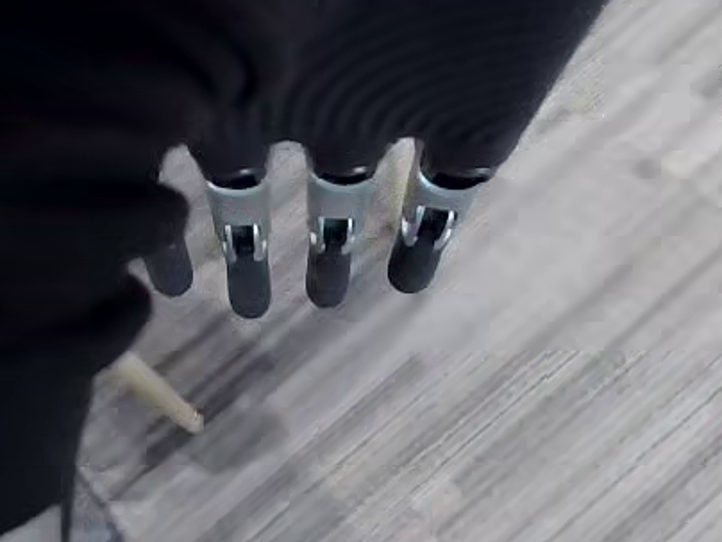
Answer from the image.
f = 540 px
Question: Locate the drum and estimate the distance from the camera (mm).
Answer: no drum visible

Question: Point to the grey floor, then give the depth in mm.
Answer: (606, 430), 548 millimeters

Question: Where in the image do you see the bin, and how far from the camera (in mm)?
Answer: no bin in view

